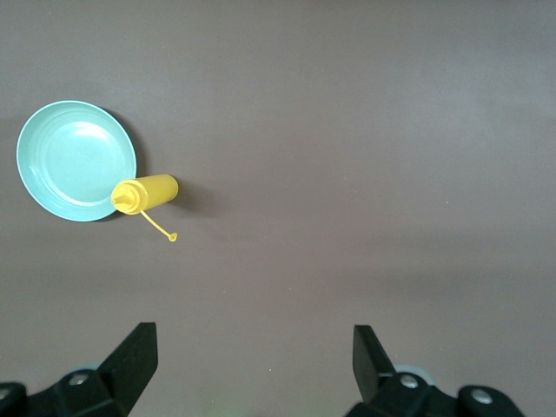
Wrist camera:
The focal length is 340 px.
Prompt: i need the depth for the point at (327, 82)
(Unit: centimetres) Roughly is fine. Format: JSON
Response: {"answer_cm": 55}

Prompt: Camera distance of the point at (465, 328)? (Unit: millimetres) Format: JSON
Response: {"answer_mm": 619}

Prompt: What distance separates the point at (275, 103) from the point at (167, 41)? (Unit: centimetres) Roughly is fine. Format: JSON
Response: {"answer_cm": 20}

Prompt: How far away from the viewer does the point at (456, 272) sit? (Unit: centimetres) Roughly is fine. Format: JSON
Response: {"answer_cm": 60}

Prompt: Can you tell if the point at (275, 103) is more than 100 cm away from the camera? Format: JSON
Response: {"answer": false}

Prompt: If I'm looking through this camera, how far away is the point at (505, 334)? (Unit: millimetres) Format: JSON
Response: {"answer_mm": 620}

